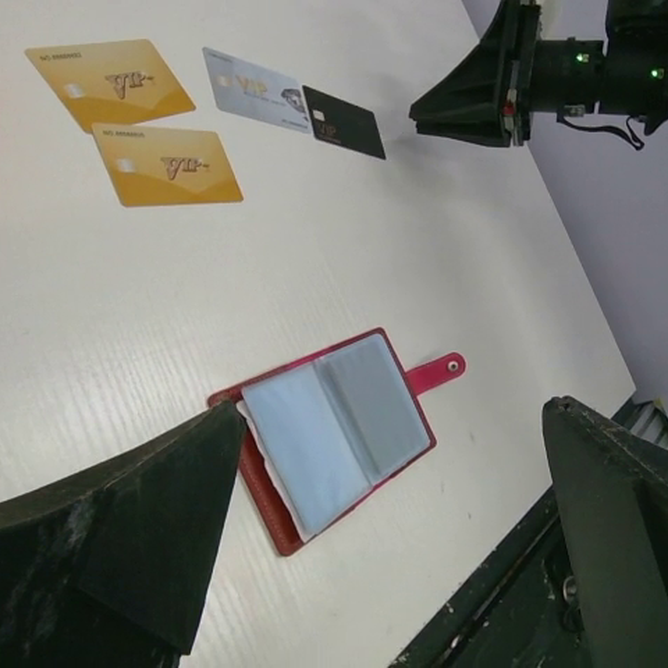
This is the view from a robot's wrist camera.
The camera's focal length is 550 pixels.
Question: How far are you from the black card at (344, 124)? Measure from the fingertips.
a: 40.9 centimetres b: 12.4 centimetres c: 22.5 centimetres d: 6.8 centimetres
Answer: a: 40.9 centimetres

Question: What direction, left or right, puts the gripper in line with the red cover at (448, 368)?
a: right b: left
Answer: a: right

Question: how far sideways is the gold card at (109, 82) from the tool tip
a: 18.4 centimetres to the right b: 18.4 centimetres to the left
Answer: b: 18.4 centimetres to the left

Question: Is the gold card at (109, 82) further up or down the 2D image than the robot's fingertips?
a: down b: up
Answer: b: up

